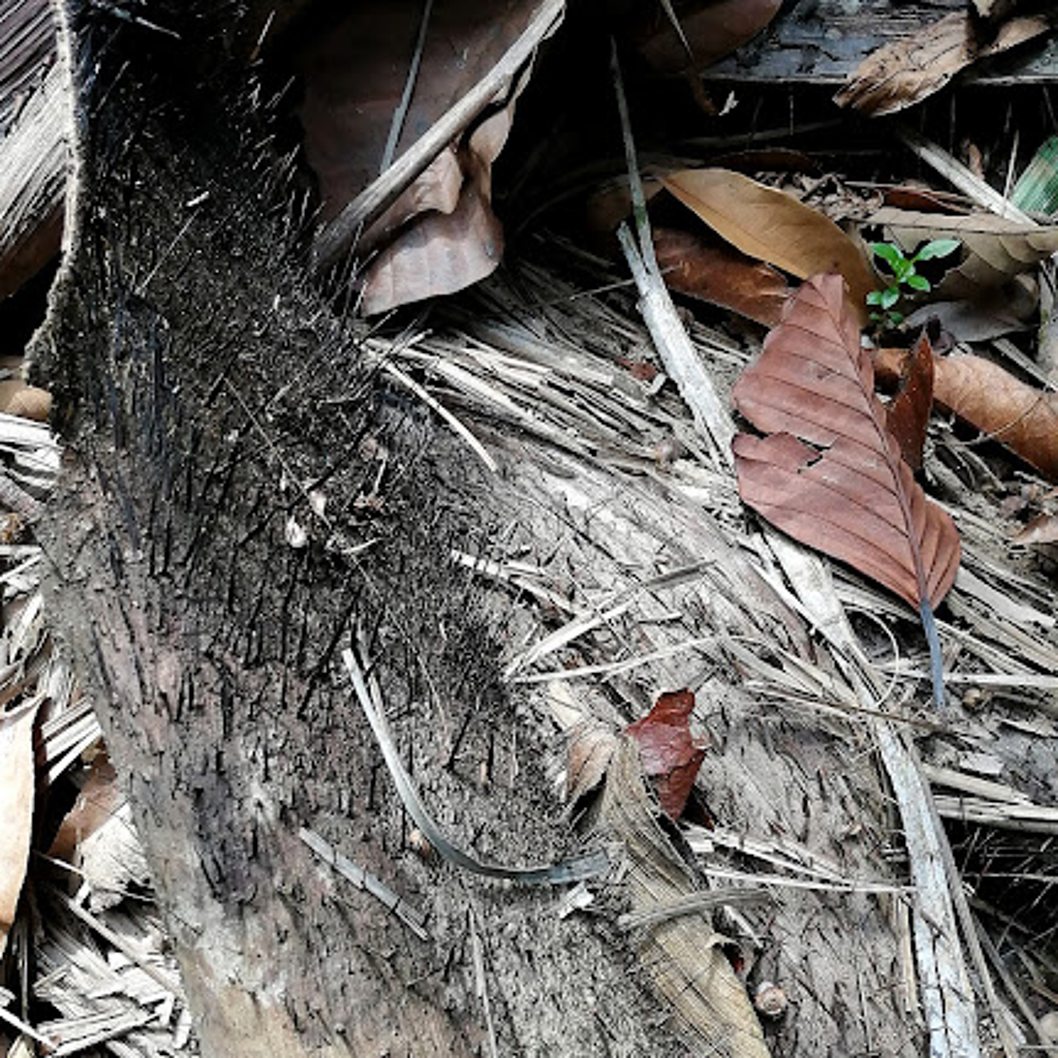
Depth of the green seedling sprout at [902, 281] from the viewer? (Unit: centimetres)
67.2
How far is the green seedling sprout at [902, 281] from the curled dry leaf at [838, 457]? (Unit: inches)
3.6
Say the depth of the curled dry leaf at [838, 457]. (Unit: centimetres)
62.4
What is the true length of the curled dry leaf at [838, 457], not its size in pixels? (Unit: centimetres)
13.7
